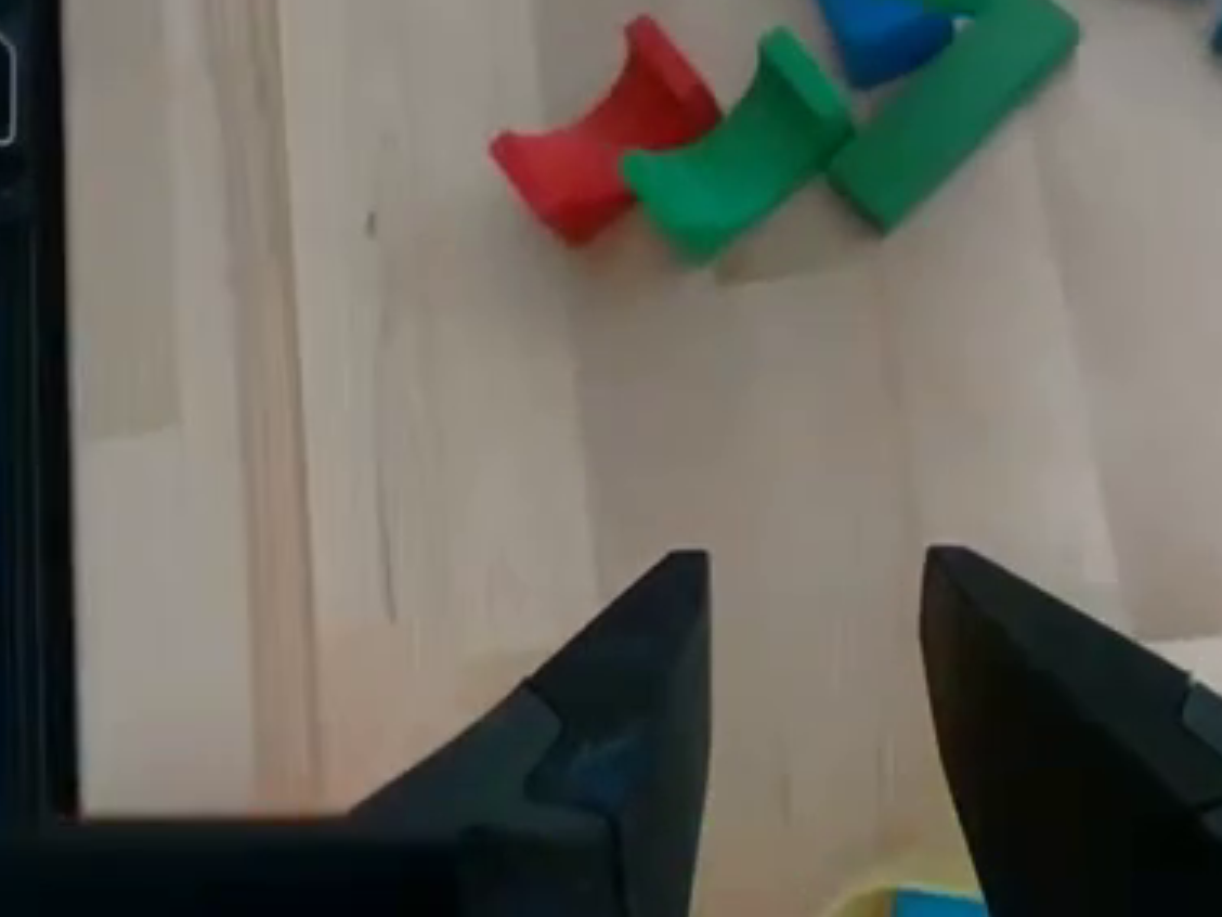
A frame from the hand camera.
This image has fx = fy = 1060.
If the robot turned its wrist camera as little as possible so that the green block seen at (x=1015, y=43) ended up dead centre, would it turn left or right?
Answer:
right
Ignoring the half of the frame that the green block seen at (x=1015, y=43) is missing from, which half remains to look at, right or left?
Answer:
right
